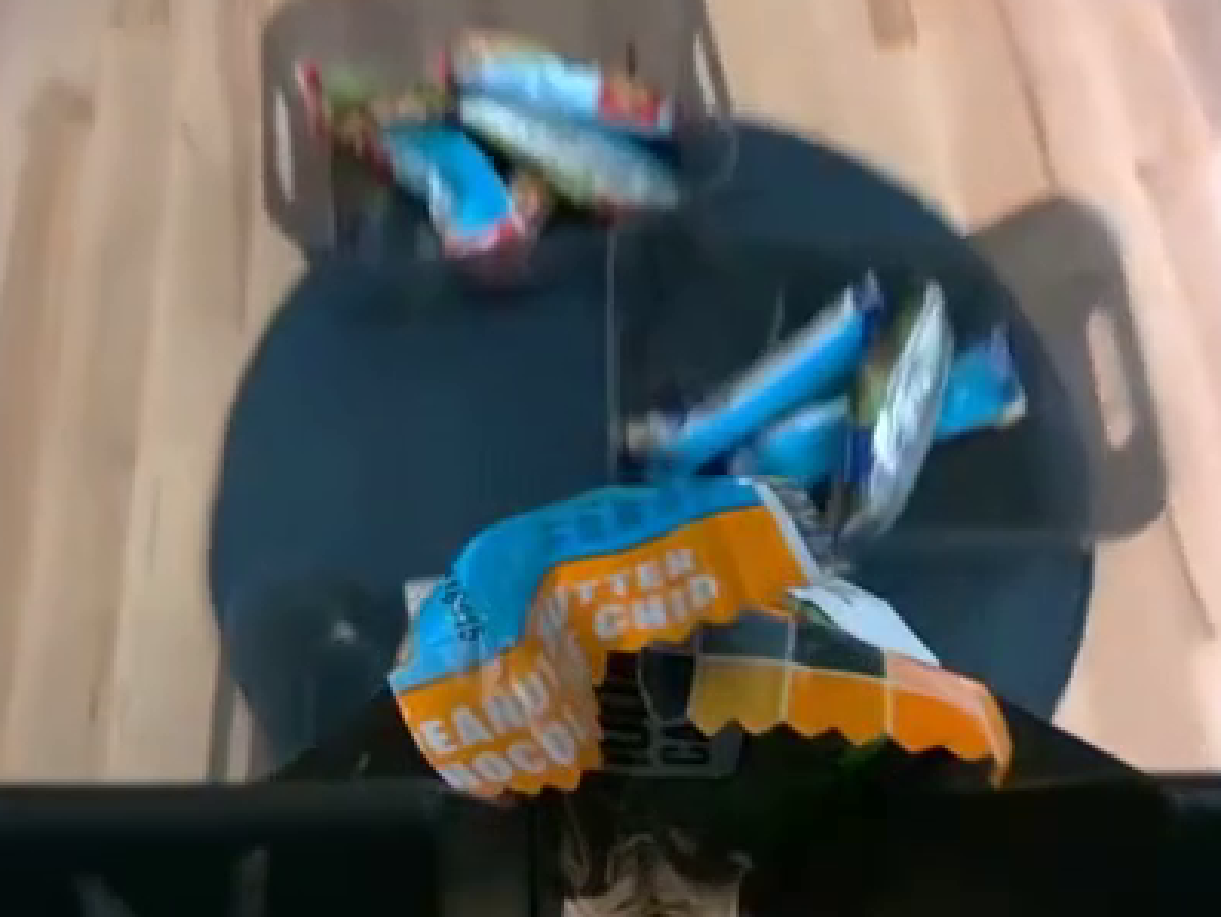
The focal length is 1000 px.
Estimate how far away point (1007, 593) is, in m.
0.410
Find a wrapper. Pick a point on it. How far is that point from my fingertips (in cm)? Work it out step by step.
Where the fingertips would meet: pixel (659, 578), depth ≈ 10.9 cm
Wrapper: pixel (510, 72), depth ≈ 45.7 cm
Forward = object depth - fingertip depth = 45.7 - 10.9 = 34.8 cm
Right of the fingertips ≈ -3.4 cm
Down from the fingertips ≈ -17.2 cm
Distance = √(forward² + right² + down²) = √(34.8² + (-3.4)² + (-17.2)²) = 39.0 cm
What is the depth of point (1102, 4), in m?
0.529
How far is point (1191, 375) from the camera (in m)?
0.446
